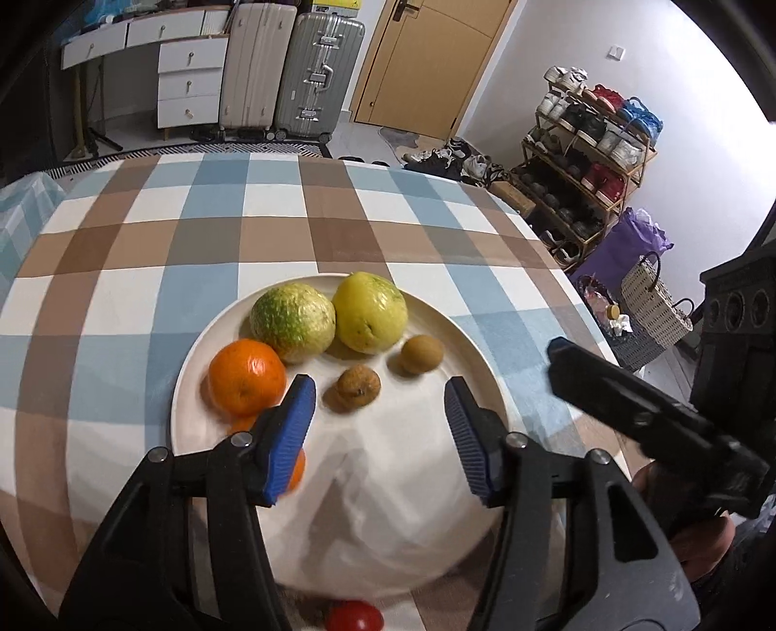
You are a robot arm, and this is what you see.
To increase the gap between the green-speckled lemon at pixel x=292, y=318 and the yellowish fruit at pixel x=421, y=351 by moving only the green-speckled lemon, do I sweep it right or left in the image? Answer: Left.
Viewing this image upside down (turned, not mirrored), which side of the green-speckled lemon is the yellowish fruit at pixel x=421, y=351 on, right or left? Answer: Left.
